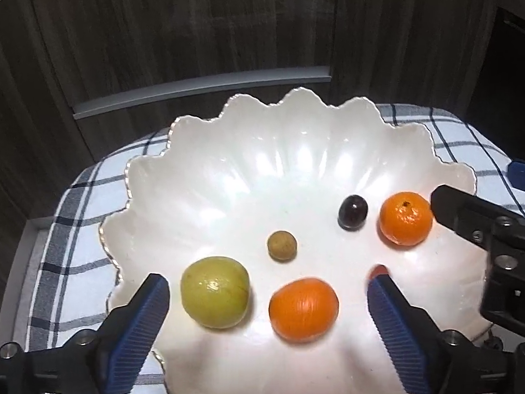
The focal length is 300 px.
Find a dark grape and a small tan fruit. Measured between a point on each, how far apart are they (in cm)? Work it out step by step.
Dark grape: pixel (352, 212), depth: about 23.7 cm
Small tan fruit: pixel (283, 246), depth: about 22.1 cm
Offset across the image: about 6.3 cm
Depth offset = 23.7 - 22.1 = 1.6 cm
Straight-line distance = sqrt(offset across the image^2 + depth offset^2) = sqrt(6.3^2 + 1.6^2) = 6.5 cm
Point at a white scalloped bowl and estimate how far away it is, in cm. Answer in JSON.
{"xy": [224, 160], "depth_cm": 27.5}
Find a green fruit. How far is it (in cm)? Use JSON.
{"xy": [215, 290], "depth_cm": 17.0}
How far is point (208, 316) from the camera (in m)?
0.170
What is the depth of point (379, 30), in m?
0.517
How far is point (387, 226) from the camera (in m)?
0.225
